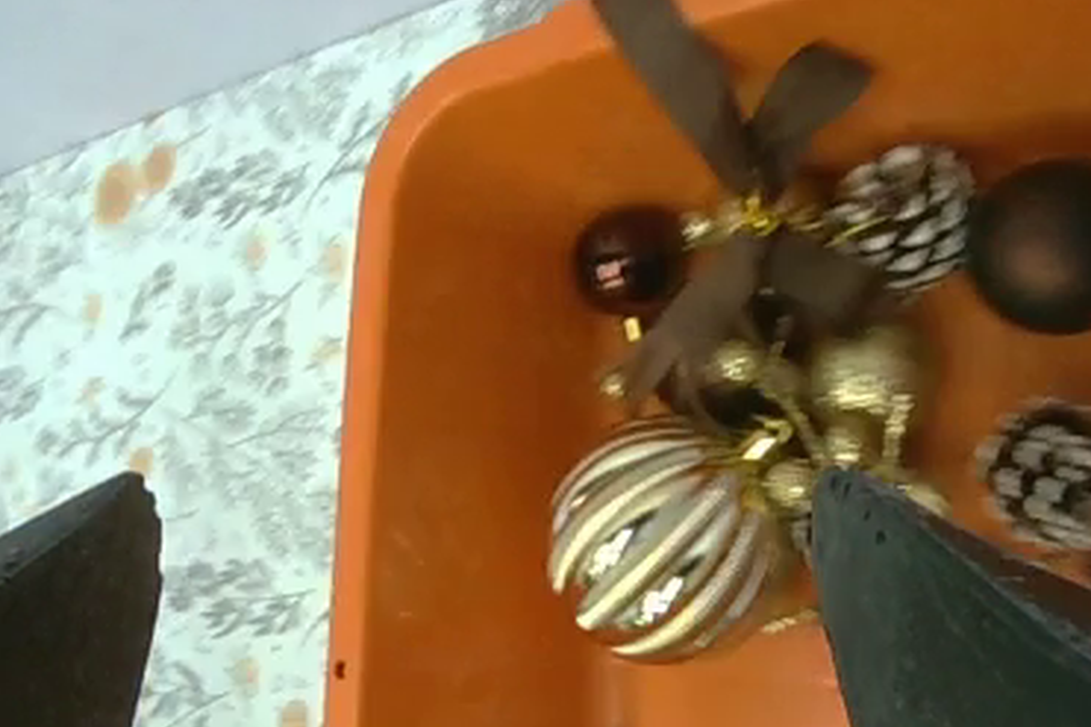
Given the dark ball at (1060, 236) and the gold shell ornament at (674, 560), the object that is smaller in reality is the dark ball.
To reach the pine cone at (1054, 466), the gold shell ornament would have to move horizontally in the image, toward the right.
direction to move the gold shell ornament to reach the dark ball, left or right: right
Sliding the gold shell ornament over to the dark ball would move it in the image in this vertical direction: up.
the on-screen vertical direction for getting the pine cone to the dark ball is up
